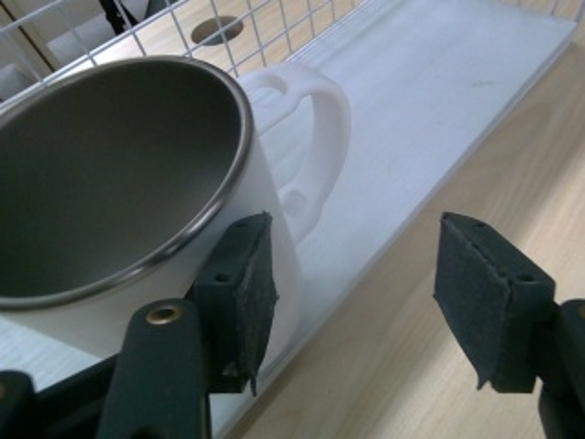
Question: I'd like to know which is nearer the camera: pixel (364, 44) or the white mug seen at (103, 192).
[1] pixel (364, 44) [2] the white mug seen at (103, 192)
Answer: [2]

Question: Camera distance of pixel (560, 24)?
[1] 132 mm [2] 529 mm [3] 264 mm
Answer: [3]

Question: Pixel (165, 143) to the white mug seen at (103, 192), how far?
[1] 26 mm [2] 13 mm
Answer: [1]

